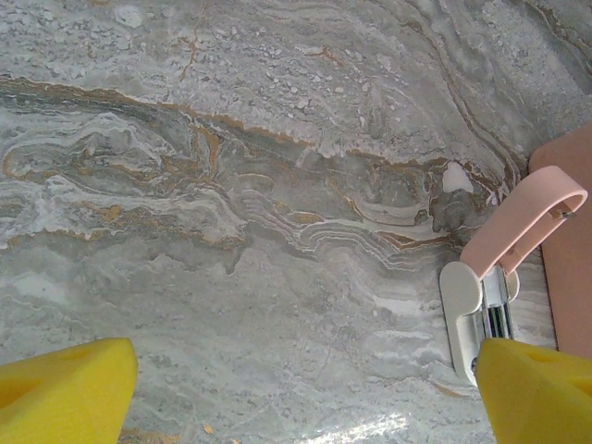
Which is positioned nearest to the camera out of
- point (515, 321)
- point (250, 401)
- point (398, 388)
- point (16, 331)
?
point (16, 331)

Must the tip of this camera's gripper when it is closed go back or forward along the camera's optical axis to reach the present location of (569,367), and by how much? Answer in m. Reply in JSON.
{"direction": "back", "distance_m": 0.021}

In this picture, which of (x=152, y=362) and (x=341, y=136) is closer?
(x=152, y=362)

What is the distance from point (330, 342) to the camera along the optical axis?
0.543ft

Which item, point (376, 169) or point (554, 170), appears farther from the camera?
point (376, 169)

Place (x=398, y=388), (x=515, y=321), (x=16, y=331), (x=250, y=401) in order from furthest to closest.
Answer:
(x=515, y=321) > (x=398, y=388) > (x=250, y=401) > (x=16, y=331)

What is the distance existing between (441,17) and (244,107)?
140mm

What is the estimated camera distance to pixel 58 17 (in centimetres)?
14.3

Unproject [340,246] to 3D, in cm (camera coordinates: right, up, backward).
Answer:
(1.9, -1.1, -17.3)

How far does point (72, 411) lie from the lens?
0.070 metres

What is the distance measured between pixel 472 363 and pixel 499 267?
5.0cm

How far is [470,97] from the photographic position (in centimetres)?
21.4

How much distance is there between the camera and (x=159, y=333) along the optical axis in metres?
0.142

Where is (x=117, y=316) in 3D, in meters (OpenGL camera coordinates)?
(-0.070, -0.036, -0.138)

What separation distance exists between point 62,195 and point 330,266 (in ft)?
0.374

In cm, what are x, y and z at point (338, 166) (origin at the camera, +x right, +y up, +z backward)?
(1.8, 2.7, -17.8)

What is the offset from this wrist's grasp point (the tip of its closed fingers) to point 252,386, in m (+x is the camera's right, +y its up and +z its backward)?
(-0.021, -0.034, -0.059)

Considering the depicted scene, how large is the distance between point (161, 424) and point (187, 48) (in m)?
0.156

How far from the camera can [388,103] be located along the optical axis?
0.193 meters

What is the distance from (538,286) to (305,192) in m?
0.156

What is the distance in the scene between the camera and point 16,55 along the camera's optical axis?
0.448ft

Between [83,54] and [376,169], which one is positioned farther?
[376,169]

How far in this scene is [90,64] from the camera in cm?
14.5

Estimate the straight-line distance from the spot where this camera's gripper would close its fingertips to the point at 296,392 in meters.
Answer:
0.076

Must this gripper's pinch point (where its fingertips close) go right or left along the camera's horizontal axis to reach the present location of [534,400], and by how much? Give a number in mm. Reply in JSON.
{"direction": "right", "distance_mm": 45}

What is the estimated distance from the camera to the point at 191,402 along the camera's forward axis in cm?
14.3

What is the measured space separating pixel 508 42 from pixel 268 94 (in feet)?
0.562
